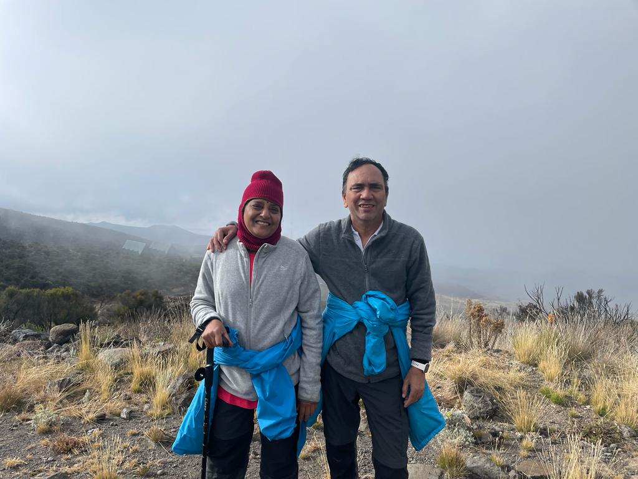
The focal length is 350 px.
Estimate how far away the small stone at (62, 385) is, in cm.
432.4
